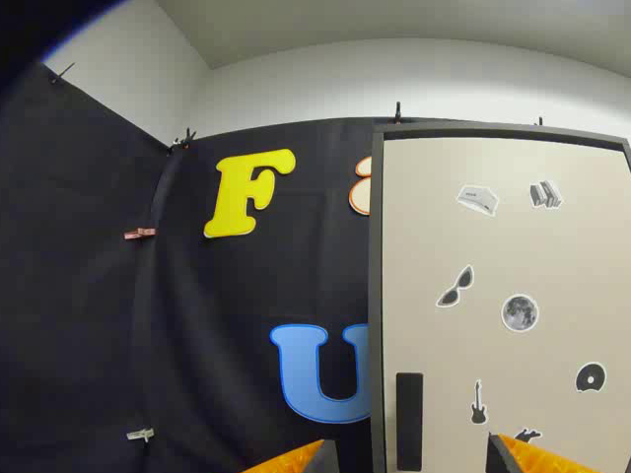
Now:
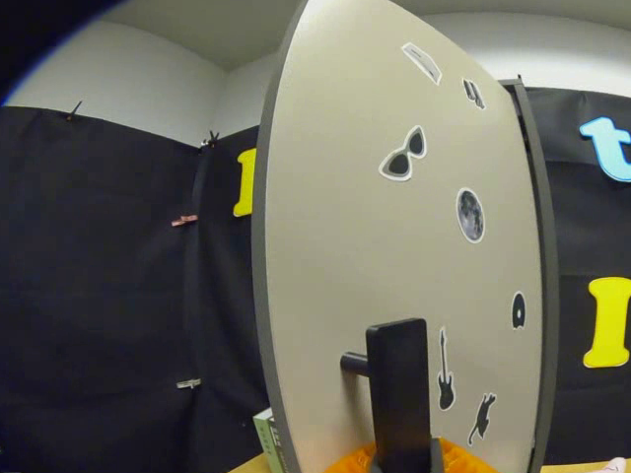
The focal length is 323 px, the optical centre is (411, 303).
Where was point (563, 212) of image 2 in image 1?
hidden
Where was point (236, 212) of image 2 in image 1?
[207, 232]
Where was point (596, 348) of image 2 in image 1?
hidden
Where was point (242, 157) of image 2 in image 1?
[221, 164]
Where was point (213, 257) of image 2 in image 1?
[176, 276]
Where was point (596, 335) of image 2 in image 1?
hidden
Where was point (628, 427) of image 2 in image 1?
hidden
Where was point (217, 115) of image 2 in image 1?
[192, 112]
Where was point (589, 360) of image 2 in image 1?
hidden
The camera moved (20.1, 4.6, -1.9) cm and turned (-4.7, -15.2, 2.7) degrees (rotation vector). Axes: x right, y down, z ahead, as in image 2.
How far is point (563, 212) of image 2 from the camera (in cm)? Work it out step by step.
Match in image 1: hidden, so can't triangulate
Depth ≈ 84.7 cm
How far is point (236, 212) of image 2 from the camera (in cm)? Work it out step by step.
Match in image 1: (207, 232)
Lens distortion: too large to triangulate
Depth ≈ 93.8 cm
